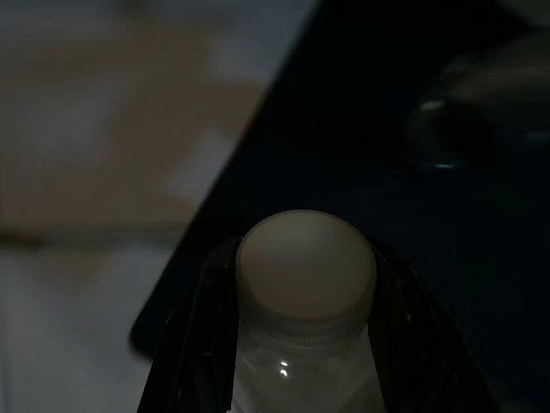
Across, is the white cap at pixel (306, 266) bigger than 0.6 inches? -> yes
